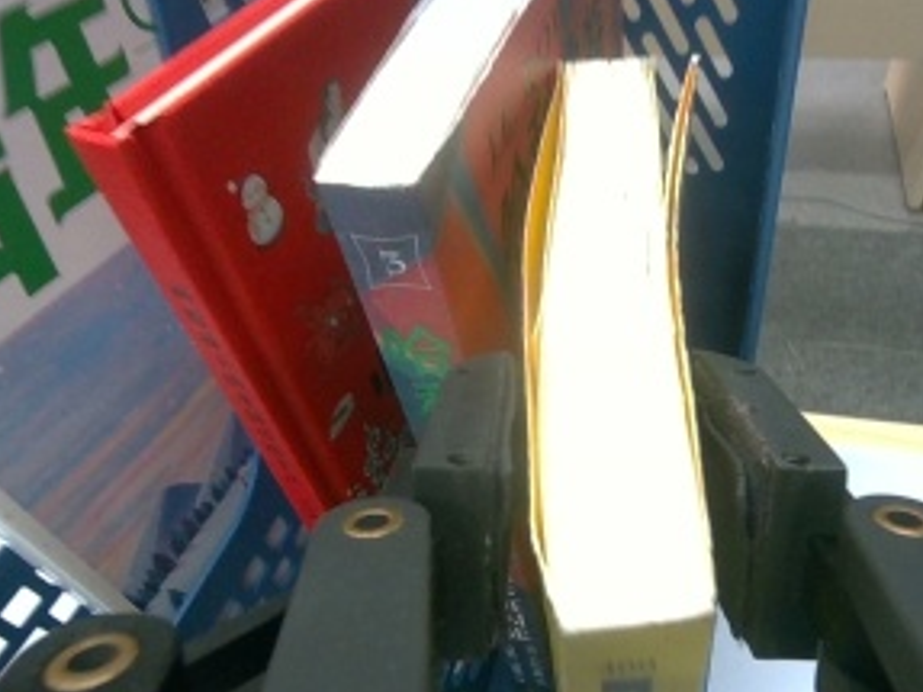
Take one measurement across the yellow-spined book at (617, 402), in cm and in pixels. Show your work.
Actual span ≈ 2.0 cm
Edges: (529, 406), (690, 399)
Apparent span = √((690 - 529)² + (406 - 399)²) = 161 px
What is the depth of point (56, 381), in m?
0.180
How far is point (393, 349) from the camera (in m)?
0.107
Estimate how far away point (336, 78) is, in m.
0.143
